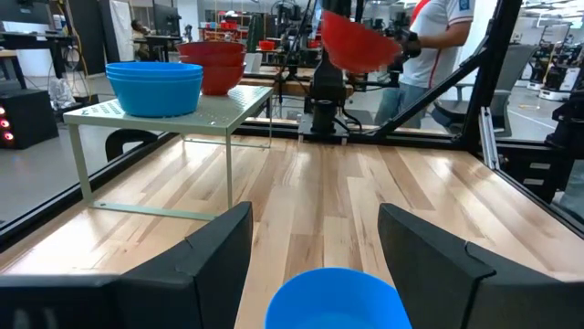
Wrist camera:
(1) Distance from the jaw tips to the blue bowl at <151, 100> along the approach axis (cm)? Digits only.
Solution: 26.9
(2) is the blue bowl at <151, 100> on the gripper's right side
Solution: no
